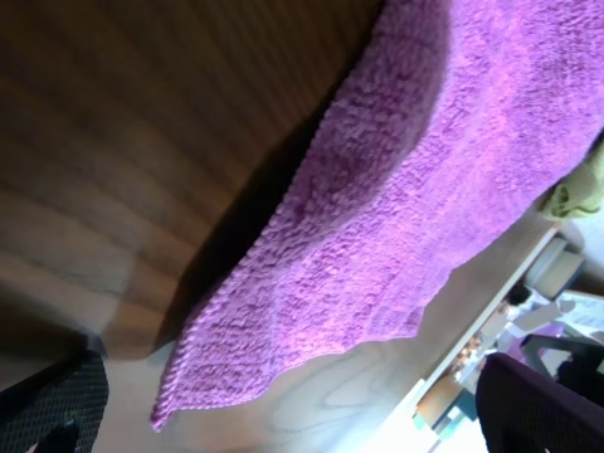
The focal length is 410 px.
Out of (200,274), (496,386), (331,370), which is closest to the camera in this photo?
(496,386)

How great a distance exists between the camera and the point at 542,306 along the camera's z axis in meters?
1.283

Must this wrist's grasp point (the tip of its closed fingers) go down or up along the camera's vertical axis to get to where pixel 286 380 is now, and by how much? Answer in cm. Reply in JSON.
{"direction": "down", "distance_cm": 5.2}

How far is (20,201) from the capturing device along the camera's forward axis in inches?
2.52

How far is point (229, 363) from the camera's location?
0.125m

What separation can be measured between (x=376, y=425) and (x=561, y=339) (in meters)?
0.498

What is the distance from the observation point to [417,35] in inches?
4.01

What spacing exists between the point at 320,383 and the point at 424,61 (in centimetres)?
24.9

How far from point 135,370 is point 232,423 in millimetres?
112

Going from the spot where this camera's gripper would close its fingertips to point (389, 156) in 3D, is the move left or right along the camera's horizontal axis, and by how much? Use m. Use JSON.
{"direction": "right", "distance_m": 0.028}

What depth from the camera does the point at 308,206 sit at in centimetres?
11.0

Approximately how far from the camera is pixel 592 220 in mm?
1094

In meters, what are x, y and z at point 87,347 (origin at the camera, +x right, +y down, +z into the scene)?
(-0.052, 0.029, 0.096)

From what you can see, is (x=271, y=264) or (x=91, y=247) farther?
(x=271, y=264)

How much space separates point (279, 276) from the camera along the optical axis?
121 millimetres

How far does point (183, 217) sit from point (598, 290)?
1724 millimetres

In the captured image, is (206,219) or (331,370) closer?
(206,219)

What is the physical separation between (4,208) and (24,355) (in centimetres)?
3.8

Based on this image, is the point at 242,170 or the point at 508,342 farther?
the point at 508,342

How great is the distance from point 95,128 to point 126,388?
3.33 inches

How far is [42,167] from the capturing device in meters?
0.063

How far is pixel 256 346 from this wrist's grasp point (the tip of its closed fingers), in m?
0.038

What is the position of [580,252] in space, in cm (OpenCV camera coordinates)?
(86.8, 8.1, 129.8)

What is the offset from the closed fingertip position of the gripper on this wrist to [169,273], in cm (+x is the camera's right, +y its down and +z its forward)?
(-2.9, -2.2, 0.6)

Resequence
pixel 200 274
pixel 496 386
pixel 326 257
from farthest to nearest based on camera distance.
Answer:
pixel 326 257, pixel 200 274, pixel 496 386

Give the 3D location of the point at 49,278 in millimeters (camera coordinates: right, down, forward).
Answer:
(-49, 10, 77)

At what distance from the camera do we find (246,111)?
88mm
